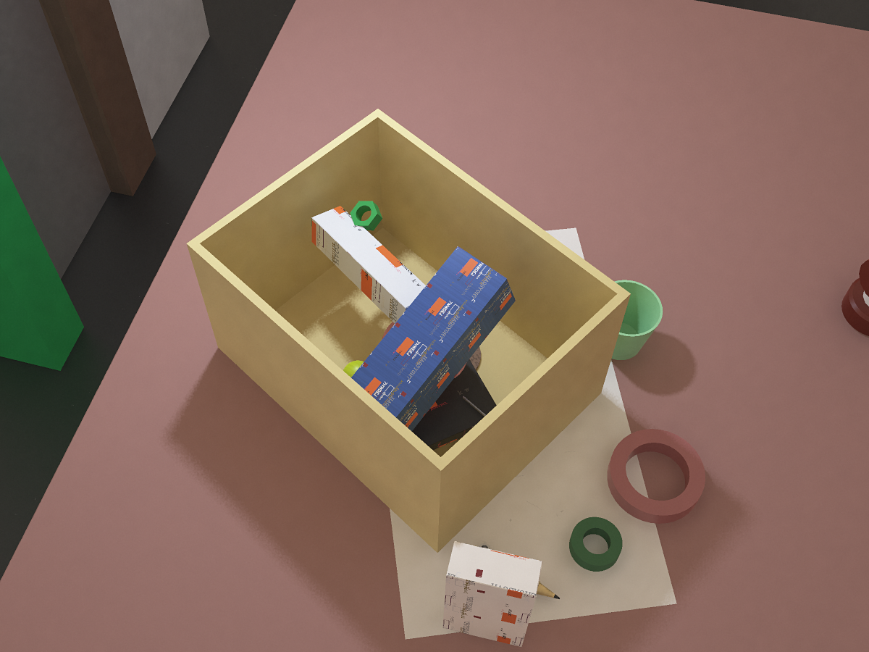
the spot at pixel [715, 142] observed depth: 156 cm
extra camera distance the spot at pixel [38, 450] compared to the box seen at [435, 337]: 117 cm
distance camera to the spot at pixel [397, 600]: 117 cm
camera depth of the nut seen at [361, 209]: 127 cm
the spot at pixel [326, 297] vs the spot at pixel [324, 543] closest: The spot at pixel [324, 543]
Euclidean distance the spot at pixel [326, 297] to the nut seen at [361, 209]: 17 cm
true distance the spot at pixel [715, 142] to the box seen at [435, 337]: 67 cm
